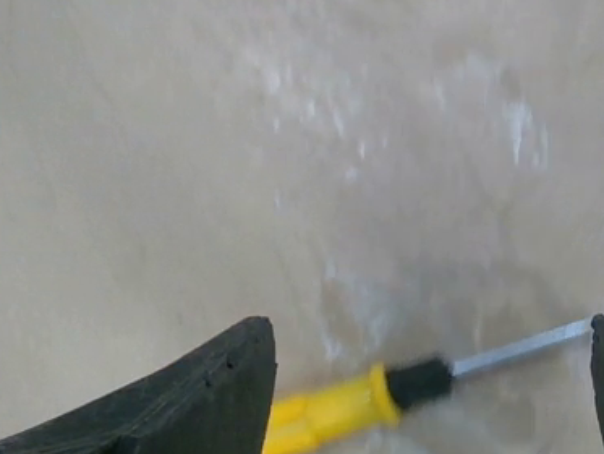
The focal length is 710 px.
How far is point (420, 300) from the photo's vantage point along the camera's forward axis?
0.731 ft

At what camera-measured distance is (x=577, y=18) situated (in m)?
0.22

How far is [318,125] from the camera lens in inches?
9.26

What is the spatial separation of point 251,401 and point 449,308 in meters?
0.11

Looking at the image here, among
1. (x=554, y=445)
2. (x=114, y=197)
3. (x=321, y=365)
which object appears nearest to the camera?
(x=554, y=445)

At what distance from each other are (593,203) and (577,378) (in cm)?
5.5

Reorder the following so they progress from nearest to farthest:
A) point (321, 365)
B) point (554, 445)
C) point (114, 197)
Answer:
point (554, 445)
point (321, 365)
point (114, 197)

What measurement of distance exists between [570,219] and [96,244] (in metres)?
0.16

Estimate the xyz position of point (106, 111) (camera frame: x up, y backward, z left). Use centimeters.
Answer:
(3.9, -25.4, 6.4)

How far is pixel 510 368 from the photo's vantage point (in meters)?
0.21

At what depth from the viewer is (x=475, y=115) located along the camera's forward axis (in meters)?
0.22

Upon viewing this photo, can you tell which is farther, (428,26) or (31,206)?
(31,206)

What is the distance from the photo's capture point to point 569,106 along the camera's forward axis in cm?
21.5

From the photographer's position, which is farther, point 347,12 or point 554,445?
point 347,12

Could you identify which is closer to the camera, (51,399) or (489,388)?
(489,388)

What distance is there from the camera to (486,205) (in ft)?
0.72

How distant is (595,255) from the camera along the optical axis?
0.21 m

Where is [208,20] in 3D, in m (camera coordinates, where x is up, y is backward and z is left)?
(0.070, -0.247, 0.031)

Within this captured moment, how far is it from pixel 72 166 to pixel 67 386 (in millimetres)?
73

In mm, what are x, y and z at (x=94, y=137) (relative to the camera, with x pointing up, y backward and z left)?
(31, -254, 68)

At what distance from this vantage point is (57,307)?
0.25 meters

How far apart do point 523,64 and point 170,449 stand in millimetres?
176

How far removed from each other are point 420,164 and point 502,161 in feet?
0.09
